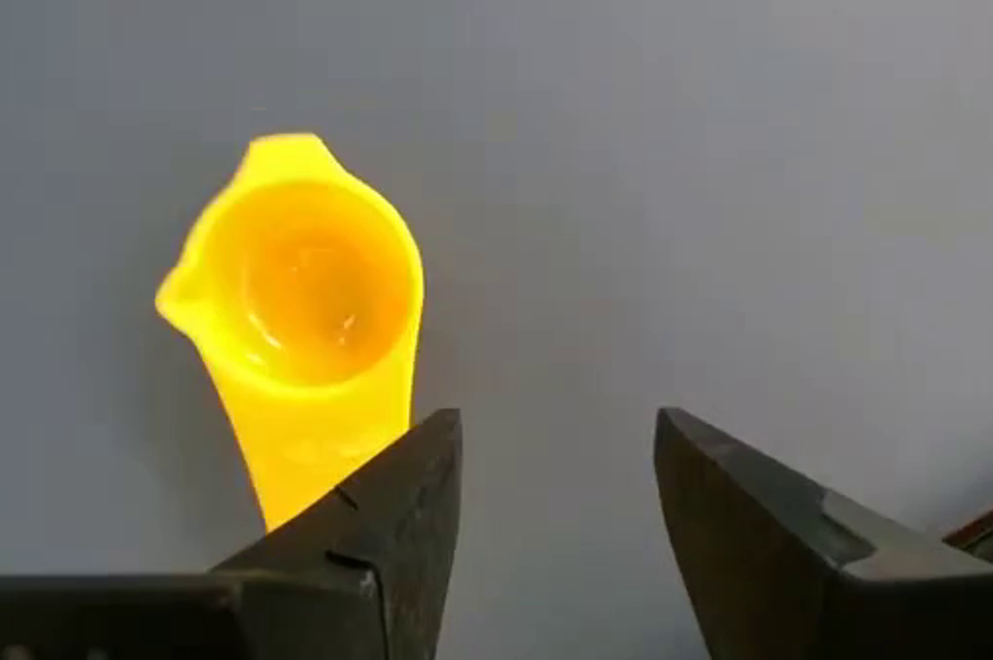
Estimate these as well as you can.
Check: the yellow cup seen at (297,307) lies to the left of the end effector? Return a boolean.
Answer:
True
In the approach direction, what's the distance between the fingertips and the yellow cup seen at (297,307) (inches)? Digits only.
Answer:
2.4
